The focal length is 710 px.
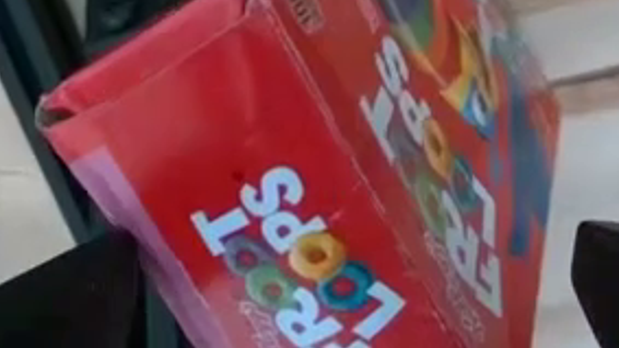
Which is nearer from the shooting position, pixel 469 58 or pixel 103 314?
pixel 103 314

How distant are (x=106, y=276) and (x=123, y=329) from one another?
1.1cm

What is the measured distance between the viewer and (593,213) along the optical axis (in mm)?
218

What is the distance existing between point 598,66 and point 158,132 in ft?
0.475

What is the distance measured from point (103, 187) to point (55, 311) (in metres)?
0.024

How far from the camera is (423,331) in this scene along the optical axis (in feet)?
0.332

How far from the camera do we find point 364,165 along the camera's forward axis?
0.309 ft

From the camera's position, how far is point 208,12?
0.088 meters

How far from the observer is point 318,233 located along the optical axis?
0.098 meters

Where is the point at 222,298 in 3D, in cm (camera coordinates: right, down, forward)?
(-1.3, 1.8, 10.6)

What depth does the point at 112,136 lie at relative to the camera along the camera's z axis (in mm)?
97

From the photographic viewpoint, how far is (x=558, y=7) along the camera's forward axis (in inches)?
7.55

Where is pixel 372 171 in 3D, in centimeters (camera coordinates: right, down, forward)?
(0.8, 0.0, 9.6)

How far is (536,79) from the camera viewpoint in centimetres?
18.8

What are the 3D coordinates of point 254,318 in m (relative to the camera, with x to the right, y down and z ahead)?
(-0.008, 0.021, 0.106)

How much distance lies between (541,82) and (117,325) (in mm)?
137

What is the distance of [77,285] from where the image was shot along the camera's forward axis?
87mm

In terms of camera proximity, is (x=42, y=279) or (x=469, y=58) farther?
(x=469, y=58)

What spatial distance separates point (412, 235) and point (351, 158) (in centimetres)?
1.5
